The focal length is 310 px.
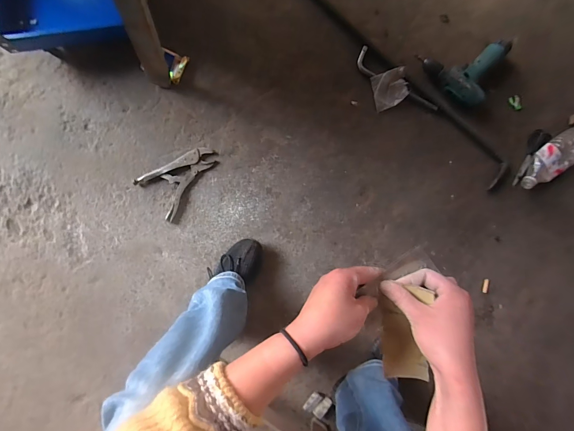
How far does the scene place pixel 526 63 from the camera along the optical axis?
0.78 meters

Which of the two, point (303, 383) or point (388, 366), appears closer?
point (388, 366)

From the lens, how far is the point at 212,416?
27.3 centimetres

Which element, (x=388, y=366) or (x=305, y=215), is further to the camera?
(x=305, y=215)

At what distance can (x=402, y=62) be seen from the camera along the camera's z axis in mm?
810

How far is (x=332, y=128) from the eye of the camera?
81.8 centimetres

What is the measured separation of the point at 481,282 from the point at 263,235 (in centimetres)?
58.2

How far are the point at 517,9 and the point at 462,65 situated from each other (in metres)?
0.21

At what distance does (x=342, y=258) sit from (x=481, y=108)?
1.688ft

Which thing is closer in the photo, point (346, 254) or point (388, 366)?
point (388, 366)

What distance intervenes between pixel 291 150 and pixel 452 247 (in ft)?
1.60

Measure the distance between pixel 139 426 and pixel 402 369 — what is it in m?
0.31

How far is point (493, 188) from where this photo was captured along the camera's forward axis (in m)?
0.81

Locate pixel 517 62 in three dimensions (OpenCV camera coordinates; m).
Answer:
(0.583, -0.386, 0.790)

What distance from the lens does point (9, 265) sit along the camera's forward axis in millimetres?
803

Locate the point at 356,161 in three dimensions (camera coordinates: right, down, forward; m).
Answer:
(0.181, -0.142, 0.814)

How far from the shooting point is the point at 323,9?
0.81m

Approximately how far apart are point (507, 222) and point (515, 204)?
5.1 centimetres

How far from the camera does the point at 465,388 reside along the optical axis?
30.7 centimetres

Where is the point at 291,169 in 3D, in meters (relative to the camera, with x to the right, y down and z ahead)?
(0.011, -0.121, 0.818)

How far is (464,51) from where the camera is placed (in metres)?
0.80
